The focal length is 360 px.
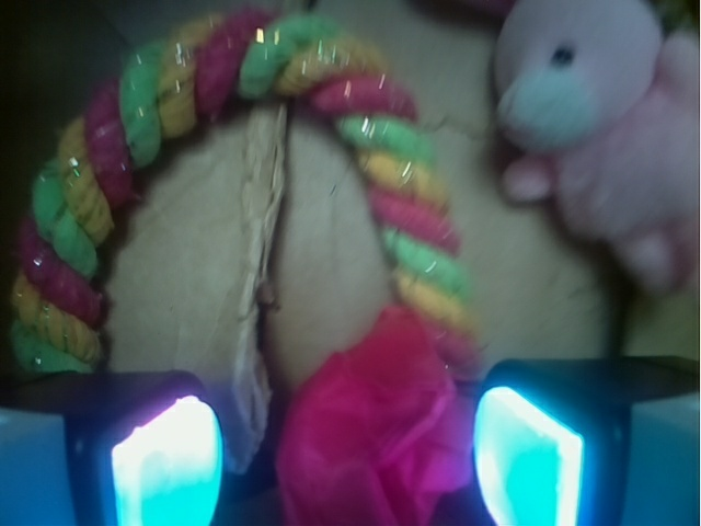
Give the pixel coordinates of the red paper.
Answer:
[372, 422]

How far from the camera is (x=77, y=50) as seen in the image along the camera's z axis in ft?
0.285

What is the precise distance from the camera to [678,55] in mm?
60

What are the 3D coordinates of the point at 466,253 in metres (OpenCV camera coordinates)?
(0.036, -0.004, 0.098)

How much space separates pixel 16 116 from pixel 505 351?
0.147 m

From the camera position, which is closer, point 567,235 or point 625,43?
point 625,43

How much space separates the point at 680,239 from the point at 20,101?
16.6cm

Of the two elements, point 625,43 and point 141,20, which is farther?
point 141,20

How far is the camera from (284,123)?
88mm

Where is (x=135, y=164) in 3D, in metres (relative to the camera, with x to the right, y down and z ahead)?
(-0.046, -0.024, 0.082)

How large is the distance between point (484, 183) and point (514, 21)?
0.129ft

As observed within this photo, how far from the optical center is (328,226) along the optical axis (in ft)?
0.309

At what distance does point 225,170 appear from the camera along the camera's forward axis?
0.090 meters

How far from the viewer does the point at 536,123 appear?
75 mm

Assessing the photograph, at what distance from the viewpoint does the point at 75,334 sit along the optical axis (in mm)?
79

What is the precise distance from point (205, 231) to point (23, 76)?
2.60 inches

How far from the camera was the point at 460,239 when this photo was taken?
9.7 centimetres

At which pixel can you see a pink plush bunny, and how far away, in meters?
(590, 122), 0.070 meters
